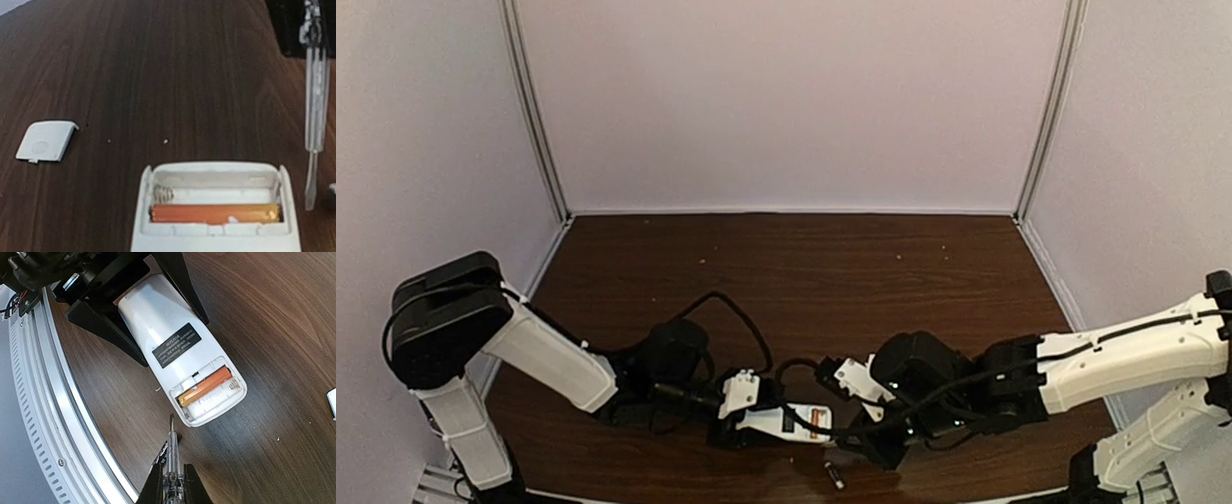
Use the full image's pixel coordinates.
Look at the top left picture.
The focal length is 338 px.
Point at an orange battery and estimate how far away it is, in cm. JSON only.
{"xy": [215, 214], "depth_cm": 11.2}
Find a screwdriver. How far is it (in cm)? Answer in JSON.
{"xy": [314, 118], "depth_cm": 10.8}
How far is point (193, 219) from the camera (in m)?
0.110
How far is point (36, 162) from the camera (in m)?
0.224
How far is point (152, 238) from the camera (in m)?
0.102
